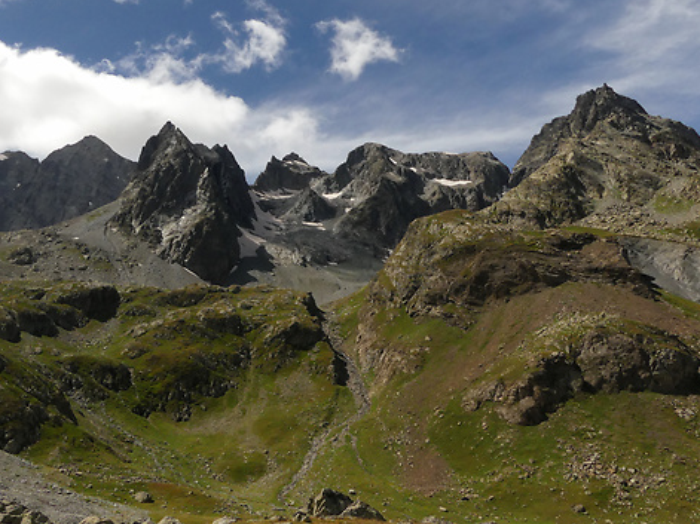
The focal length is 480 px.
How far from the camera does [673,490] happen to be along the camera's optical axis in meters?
80.6

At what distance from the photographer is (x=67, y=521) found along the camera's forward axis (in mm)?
61356

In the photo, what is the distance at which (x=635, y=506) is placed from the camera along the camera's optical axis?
262 ft

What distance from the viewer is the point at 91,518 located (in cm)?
4935

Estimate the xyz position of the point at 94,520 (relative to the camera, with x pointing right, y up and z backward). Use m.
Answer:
(-27.77, -28.12, -49.28)

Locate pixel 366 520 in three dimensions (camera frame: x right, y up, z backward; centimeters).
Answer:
(143, -2566, -4709)

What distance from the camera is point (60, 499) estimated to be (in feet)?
238

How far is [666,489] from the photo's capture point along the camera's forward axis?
8140 centimetres

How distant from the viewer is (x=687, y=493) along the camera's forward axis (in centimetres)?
7943

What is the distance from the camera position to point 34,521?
47.4 meters

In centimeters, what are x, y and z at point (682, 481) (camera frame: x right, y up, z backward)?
(5361, -3610, -8212)

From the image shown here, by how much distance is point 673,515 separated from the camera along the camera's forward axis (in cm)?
7555
